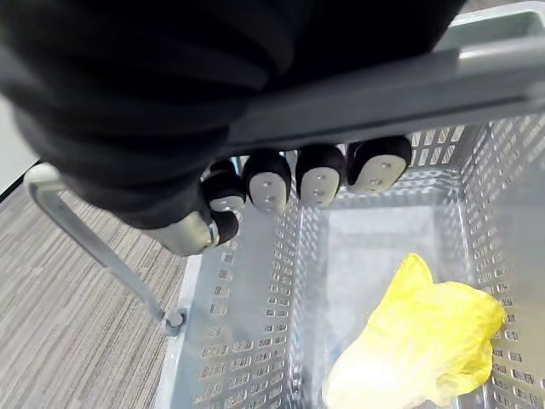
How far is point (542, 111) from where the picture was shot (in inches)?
2.48

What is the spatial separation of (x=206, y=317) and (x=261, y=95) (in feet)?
0.554

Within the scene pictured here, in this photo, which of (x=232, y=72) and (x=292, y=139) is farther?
(x=292, y=139)

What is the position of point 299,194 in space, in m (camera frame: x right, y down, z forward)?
(0.012, -0.007, 0.094)

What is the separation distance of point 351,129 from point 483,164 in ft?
0.958

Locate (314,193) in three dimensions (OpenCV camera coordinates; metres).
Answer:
(0.017, -0.007, 0.092)

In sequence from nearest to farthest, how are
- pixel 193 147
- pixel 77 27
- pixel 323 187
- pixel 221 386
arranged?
pixel 77 27 < pixel 193 147 < pixel 323 187 < pixel 221 386

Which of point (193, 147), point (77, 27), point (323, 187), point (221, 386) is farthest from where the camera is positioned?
point (221, 386)

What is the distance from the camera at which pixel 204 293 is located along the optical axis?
19.1 cm

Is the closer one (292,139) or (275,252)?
(292,139)

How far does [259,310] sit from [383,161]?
22.8 cm

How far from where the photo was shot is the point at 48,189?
0.099 meters

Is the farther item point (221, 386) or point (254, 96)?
point (221, 386)

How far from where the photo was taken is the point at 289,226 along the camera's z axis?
36.6 centimetres

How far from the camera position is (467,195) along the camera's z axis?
12.41 inches

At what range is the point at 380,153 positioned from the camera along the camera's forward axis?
0.080m

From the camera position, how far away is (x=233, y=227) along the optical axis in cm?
11.0

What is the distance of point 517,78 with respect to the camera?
5.7 cm

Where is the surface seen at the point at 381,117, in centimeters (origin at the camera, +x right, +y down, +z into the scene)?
(3.0, -2.6, 6.9)

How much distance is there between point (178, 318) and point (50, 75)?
159 millimetres

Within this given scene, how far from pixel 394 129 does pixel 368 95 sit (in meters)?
0.015

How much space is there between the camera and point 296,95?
0.067 meters

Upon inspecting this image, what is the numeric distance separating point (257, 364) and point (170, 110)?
27.2 cm
